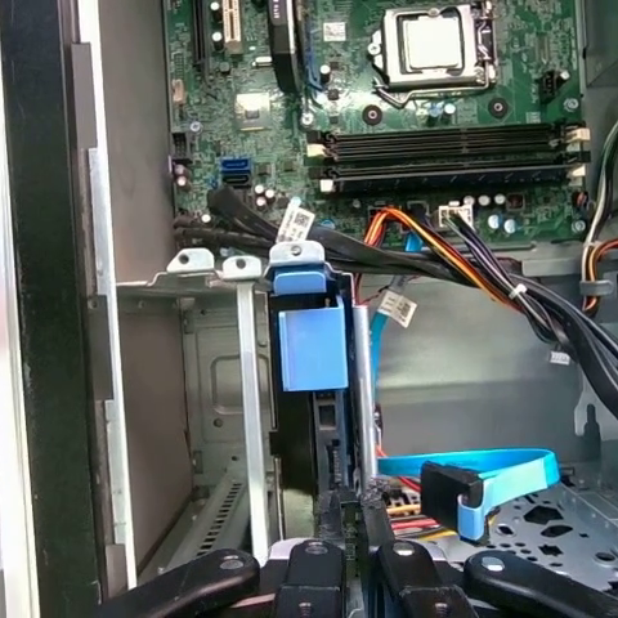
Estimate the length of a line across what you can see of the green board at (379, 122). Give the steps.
True size ≈ 23.9 cm
Endpoints: (171, 122), (578, 122)
Size in the image = 578 - 171 = 407 px
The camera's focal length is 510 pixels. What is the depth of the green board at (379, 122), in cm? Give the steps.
Distance = focal length · true size / size in the image = 510 · 23.9 / 407 = 29.9 cm
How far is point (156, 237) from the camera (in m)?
0.266
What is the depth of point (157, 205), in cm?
27.1
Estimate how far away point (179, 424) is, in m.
0.294
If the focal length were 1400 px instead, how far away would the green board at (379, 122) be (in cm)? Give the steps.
Distance = focal length · true size / size in the image = 1400 · 23.9 / 407 = 82.2 cm
